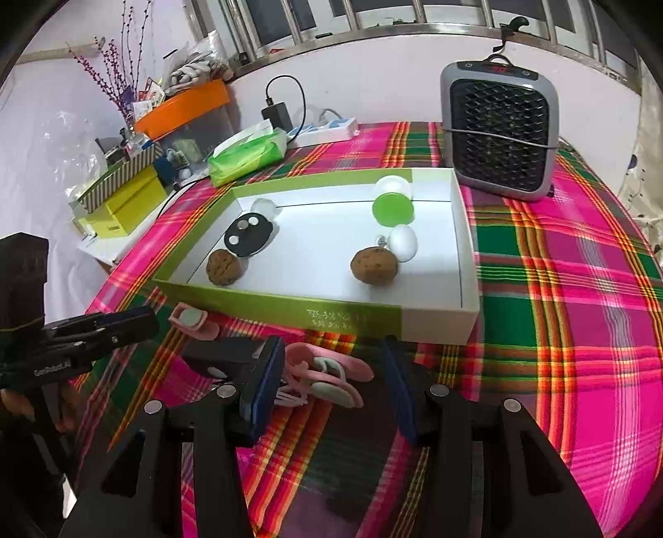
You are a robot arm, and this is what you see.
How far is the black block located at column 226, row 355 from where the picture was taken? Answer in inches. 5 inches from the camera.
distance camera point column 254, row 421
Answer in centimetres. Estimated at 7 centimetres.
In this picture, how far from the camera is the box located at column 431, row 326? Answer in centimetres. Around 12 centimetres.
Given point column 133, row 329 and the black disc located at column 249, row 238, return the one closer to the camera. Point column 133, row 329, I think.
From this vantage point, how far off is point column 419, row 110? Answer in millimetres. About 423 millimetres.
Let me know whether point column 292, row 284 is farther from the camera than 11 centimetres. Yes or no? yes
